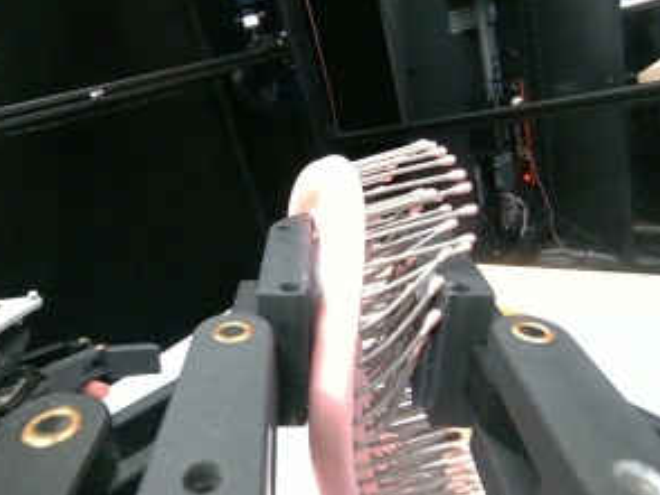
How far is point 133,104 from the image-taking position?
117.5cm

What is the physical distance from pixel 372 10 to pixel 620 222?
41.83 inches

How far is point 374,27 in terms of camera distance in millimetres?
1440

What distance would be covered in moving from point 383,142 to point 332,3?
1.489 feet

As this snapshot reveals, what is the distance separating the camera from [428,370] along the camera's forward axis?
3.52 inches

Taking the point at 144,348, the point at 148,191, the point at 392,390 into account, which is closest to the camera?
the point at 392,390

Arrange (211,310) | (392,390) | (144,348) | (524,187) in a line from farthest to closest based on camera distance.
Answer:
(524,187), (211,310), (144,348), (392,390)

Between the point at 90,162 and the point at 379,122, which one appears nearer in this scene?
the point at 90,162

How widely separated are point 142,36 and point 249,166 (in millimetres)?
467

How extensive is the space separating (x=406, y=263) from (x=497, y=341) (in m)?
0.025

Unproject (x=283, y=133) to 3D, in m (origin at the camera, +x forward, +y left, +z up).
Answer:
(1.592, 0.155, 0.375)

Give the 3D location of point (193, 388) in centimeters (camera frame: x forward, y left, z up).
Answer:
(6.0, 1.7, -1.8)

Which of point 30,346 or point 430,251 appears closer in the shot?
point 430,251

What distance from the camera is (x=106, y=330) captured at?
1.212 metres

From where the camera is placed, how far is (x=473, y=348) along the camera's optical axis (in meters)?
0.083

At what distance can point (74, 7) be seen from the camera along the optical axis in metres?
1.120

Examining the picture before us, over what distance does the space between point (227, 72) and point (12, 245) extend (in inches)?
28.31

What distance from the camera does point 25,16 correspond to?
3.438ft

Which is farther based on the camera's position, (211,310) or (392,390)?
(211,310)

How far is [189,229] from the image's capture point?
1377 mm

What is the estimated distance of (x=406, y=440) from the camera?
96 mm

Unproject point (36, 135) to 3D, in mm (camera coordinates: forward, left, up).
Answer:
(1063, 657, 251)
